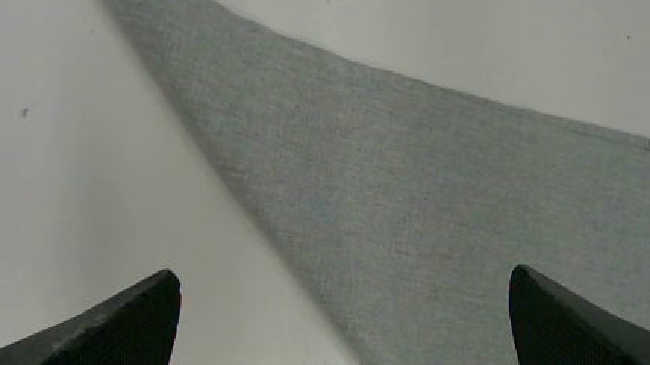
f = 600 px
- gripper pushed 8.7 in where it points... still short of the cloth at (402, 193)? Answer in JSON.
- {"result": false}
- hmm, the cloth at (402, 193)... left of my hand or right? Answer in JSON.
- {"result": "right"}
